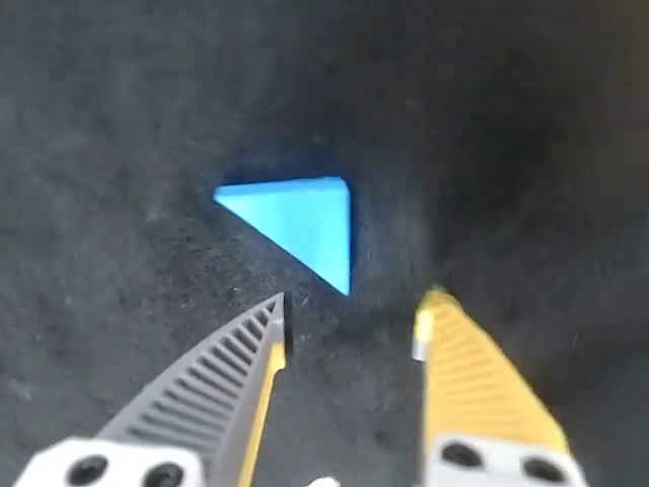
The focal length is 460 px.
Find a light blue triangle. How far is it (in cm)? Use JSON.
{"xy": [299, 225], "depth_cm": 12.2}
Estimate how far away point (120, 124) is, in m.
0.113
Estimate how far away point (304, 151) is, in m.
0.119
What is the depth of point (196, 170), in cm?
12.1
